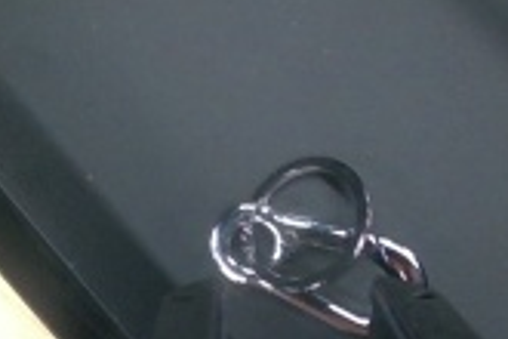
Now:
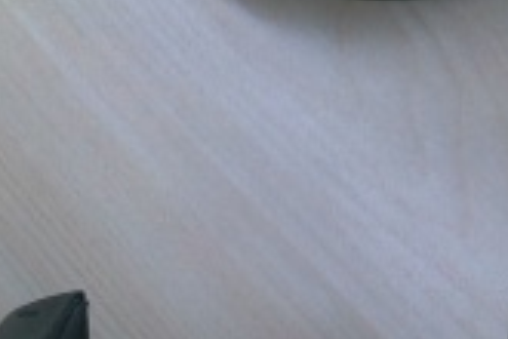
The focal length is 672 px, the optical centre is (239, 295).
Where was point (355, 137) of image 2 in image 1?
out of view
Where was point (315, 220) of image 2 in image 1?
out of view
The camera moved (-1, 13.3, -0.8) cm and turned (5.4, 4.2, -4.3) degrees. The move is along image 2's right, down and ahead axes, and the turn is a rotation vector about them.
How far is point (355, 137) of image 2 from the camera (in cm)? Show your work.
Same point in image 1: out of view, so can't triangulate
Depth ≈ 16.3 cm
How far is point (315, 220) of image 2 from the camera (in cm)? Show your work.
Same point in image 1: out of view, so can't triangulate
Depth ≈ 16.3 cm
